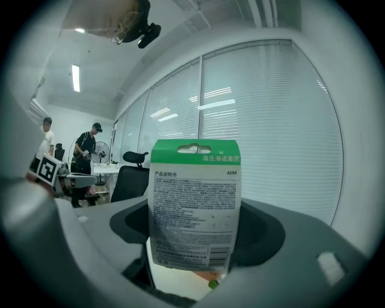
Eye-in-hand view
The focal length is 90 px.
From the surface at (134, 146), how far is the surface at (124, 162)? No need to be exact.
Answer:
59 cm
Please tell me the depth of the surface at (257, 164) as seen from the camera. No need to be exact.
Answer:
46 cm
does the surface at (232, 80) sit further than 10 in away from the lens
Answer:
yep
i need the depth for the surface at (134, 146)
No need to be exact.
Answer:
131 cm
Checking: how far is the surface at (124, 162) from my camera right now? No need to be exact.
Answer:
157 cm
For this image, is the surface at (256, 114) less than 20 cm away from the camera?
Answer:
nope
